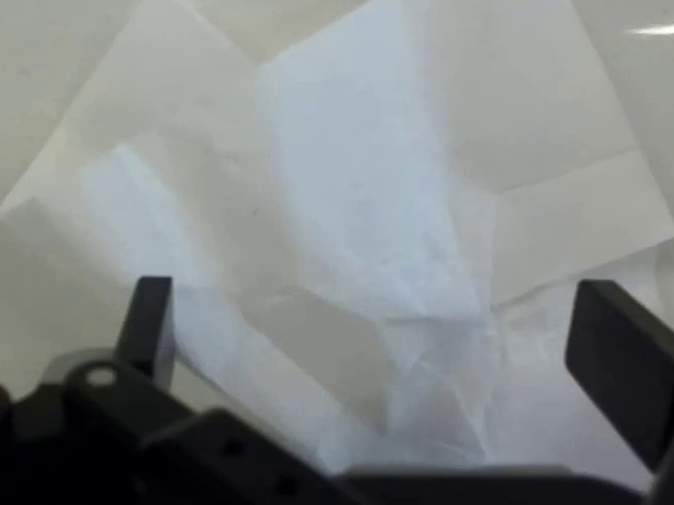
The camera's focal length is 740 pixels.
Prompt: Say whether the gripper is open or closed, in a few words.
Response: It is open.

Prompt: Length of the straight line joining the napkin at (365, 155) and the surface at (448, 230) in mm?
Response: Roughly 29 mm

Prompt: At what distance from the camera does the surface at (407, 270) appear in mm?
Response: Roughly 199 mm

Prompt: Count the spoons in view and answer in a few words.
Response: There are no spoons.

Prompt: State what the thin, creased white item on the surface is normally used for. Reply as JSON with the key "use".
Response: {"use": "wiping or covering things"}

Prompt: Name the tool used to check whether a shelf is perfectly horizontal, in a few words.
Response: A spirit level.

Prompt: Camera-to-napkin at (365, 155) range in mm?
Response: Roughly 190 mm

